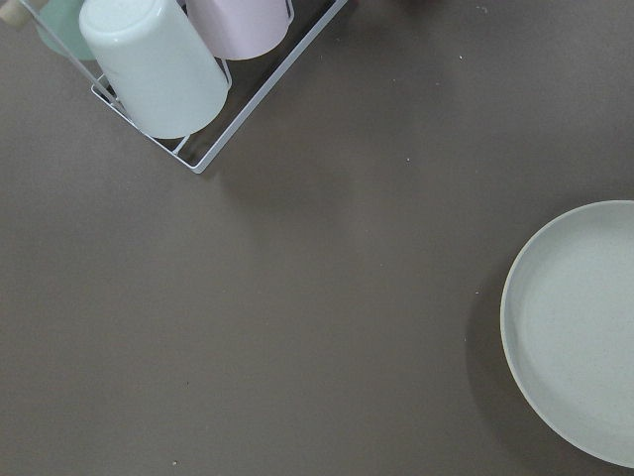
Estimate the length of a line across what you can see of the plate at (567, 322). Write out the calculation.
Physical size: about 17.1 cm
Opposite edges: (567, 212), (567, 439)
Size in the image = 439 - 212 = 227 px
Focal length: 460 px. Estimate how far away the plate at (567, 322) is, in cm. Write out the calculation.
Depth = focal length * physical size / size in the image = 460 * 17.1 / 227 = 34.7 cm
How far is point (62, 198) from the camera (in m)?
0.414
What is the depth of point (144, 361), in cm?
38.2
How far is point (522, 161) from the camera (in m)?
0.398
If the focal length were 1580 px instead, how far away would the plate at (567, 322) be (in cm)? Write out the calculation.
Depth = focal length * physical size / size in the image = 1580 * 17.1 / 227 = 119.0 cm
